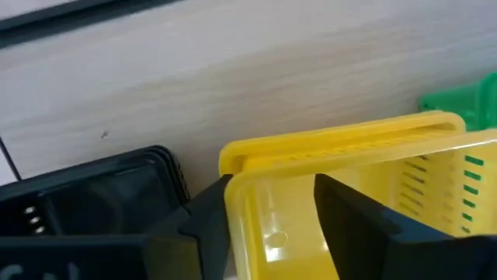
The alignment correction needed for the green basket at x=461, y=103 in the gripper's own frame is five inches to the right and one inch up.
